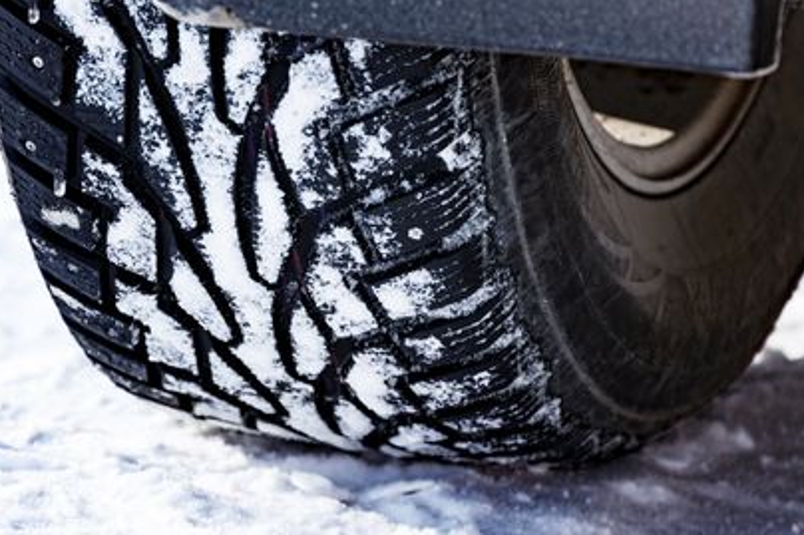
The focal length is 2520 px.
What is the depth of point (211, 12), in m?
0.825
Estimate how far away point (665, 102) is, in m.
1.201
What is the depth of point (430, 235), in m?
0.930
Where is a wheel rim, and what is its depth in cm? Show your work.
Location: (655, 120)
Edges: (574, 108), (737, 130)
Size in the image = sqrt((737 - 574)^2 + (130 - 108)^2) = 164 px
True size ≈ 7.6 cm
Depth = focal length * true size / size in the image = 2520 * 7.6 / 164 = 116.8 cm
